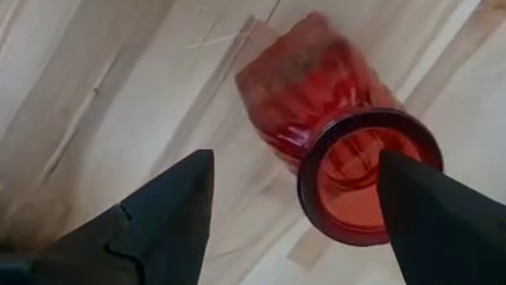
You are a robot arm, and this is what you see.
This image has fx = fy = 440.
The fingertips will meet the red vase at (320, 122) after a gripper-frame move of 7 mm to the right, 4 mm up and 21 mm forward.
